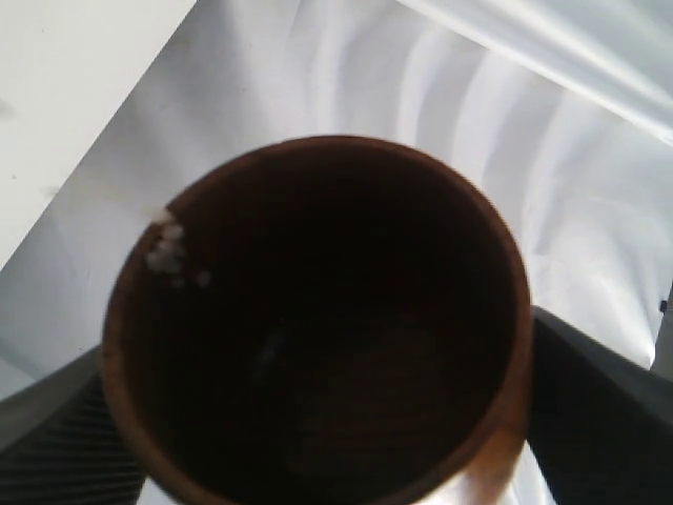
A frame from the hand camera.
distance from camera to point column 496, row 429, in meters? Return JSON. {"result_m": 0.075}
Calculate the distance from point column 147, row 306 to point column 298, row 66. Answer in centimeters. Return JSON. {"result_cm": 77.5}
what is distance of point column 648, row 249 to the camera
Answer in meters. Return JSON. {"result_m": 0.989}
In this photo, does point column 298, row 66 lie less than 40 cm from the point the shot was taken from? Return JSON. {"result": false}
